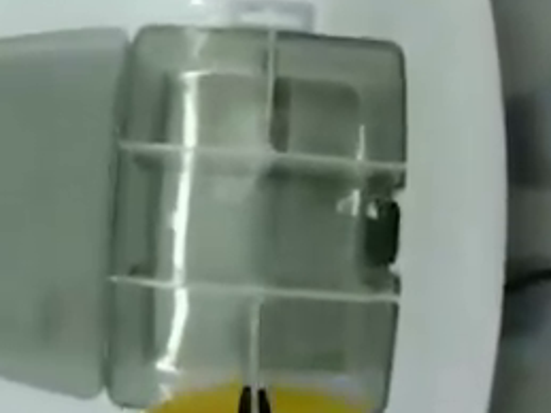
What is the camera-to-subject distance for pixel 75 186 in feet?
0.658

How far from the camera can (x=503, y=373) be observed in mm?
237

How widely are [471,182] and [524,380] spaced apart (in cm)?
12.6

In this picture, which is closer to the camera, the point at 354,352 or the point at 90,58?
the point at 90,58

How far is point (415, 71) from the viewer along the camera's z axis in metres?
0.231

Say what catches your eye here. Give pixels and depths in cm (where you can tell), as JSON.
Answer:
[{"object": "divider", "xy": [249, 337], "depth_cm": 21.5}, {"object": "clear box", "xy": [258, 220]}]

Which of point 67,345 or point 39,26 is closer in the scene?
point 67,345

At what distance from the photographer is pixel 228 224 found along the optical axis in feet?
0.718

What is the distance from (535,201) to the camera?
0.785ft

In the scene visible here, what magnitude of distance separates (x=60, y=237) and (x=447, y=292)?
7.78 inches

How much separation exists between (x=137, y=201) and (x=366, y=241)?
113 mm

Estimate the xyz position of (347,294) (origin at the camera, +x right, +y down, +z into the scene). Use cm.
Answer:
(3.6, 4.4, 22.0)

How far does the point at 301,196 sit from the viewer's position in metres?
0.222

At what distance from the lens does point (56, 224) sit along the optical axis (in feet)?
0.649

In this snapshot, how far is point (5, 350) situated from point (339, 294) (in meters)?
0.167

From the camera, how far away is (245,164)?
0.221 meters

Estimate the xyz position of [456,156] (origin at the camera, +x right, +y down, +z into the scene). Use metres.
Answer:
(0.098, -0.026, 0.230)

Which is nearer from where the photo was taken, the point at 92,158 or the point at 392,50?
the point at 392,50
